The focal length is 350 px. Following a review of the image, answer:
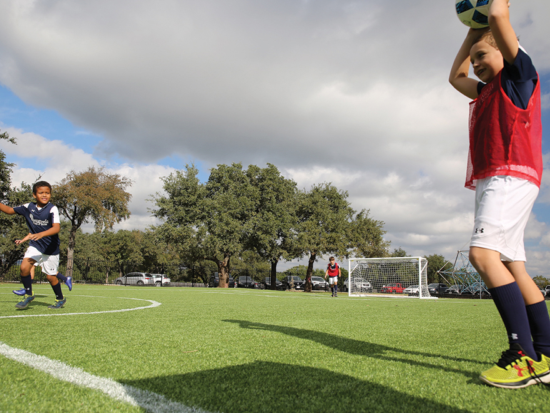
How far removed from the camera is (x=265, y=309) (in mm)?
7110

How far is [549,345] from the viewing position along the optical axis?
2.25 metres

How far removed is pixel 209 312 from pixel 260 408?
177 inches

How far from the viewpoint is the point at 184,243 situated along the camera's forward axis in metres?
31.3

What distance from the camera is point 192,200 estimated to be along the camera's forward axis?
32780 millimetres

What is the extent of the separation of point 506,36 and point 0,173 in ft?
89.0

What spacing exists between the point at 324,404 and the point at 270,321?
131 inches

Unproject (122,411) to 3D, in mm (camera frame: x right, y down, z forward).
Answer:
(-664, 893, 1507)

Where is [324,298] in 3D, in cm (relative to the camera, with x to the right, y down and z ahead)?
(182, 345, 1303)

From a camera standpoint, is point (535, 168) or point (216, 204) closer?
point (535, 168)

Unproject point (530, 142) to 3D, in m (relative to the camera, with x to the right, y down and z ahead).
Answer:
(1.67, -0.42, 2.31)

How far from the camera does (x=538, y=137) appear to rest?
2.43m

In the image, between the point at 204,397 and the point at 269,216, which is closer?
the point at 204,397

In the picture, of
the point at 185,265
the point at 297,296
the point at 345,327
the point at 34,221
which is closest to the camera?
the point at 345,327

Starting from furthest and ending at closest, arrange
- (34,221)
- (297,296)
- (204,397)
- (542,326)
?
(297,296) > (34,221) > (542,326) > (204,397)

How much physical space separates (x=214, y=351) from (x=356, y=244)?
35.1 metres

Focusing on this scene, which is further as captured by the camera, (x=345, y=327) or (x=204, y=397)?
(x=345, y=327)

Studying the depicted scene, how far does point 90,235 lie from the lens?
2393 inches

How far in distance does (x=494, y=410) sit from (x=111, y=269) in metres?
60.0

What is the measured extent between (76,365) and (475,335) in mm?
3953

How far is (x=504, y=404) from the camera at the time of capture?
1.75 m

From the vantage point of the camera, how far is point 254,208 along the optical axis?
3538cm

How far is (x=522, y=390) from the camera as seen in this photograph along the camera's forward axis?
1989mm
